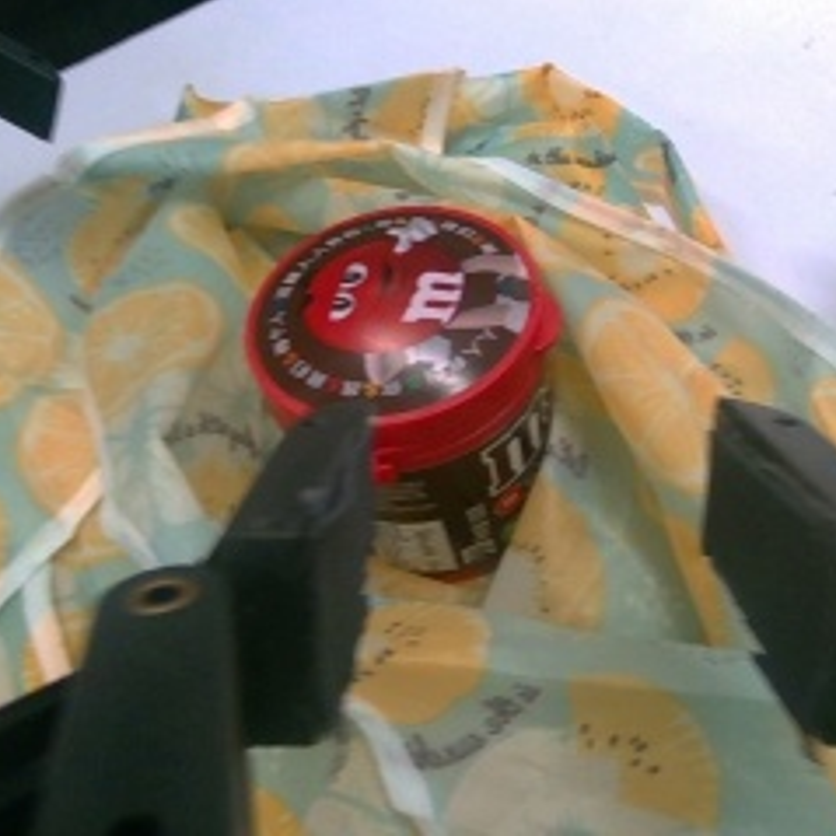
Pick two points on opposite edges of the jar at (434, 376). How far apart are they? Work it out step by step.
Physical size ≈ 7.5 cm
Endpoints: (320, 235), (525, 487)
Apparent size = √((525 - 320)² + (487 - 235)²) = 325 px
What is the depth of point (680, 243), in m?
0.208
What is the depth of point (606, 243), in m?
0.214
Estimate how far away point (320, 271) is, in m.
0.169
